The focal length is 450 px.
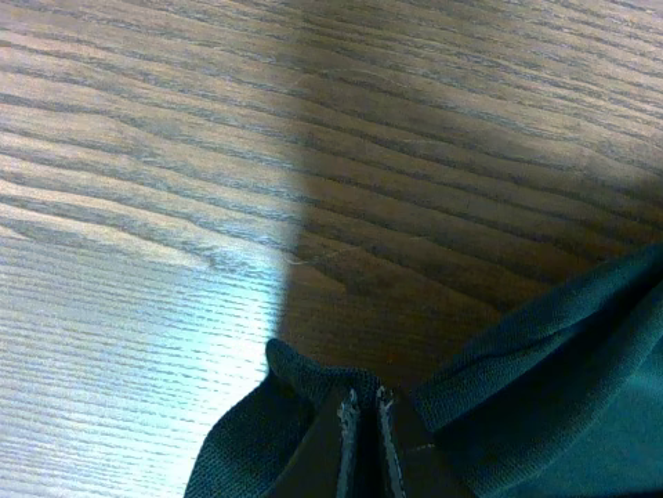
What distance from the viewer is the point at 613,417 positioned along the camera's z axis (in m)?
0.199

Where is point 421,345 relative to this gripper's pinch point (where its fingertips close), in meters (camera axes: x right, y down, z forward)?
(0.035, 0.010, 0.108)

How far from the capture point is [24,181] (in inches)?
7.66

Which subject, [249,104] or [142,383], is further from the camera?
[142,383]

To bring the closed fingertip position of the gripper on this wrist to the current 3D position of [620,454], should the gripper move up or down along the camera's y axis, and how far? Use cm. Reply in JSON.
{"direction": "down", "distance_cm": 6.5}

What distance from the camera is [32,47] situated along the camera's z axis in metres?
0.186

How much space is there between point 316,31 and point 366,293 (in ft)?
0.366

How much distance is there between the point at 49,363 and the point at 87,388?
0.020 m

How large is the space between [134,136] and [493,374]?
17.7cm

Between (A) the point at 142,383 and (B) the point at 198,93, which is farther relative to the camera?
(A) the point at 142,383

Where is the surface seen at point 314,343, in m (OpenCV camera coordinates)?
(-0.007, 0.043, 0.203)

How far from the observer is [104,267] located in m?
0.200

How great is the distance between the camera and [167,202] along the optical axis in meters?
0.195

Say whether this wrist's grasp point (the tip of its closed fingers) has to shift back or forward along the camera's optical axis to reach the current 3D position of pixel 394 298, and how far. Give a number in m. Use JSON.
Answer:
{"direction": "forward", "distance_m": 0.104}

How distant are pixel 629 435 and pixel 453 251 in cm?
12.5

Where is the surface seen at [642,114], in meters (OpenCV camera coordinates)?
(0.136, -0.059, 0.184)

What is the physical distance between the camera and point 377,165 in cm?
19.0

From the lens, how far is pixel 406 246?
0.195 metres

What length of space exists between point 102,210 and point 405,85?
13.7 cm

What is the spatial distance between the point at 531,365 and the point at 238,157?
0.492 feet

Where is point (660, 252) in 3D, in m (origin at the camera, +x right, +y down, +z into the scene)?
(0.142, 0.001, 0.181)

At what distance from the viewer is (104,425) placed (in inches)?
8.32

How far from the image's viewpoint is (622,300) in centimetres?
18.3

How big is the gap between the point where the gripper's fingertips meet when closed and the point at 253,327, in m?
0.115
